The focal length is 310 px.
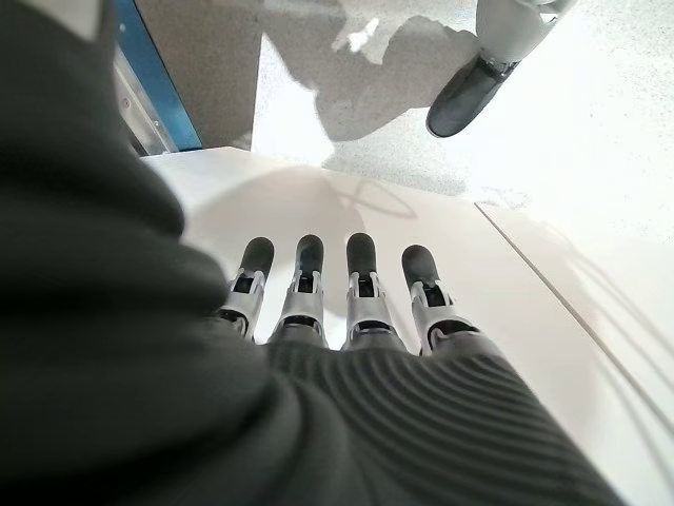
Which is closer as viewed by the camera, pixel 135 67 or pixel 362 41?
pixel 135 67

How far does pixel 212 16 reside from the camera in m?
0.526

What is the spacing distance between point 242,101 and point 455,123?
1.198ft

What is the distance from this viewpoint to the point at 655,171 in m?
0.444

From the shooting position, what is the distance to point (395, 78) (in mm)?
491

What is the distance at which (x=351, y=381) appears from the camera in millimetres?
62

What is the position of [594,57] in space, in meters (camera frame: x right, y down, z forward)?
(0.388, -0.268, 0.415)

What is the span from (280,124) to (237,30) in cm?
16.1

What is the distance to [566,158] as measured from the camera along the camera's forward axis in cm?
47.1

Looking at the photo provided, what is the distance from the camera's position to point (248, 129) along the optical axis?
1.933 feet

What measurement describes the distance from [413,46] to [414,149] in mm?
146

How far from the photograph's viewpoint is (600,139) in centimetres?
44.9

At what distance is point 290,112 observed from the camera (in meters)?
0.565

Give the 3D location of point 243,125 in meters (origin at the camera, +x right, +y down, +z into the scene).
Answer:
(-0.122, -0.241, 0.588)

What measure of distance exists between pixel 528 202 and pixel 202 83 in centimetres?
60.2

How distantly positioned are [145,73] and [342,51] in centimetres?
30.2

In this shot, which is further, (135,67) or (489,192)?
(489,192)

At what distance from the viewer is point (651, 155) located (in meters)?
0.439

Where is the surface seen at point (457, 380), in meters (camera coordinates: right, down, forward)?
(0.030, 0.025, 0.063)

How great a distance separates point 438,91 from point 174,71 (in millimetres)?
468
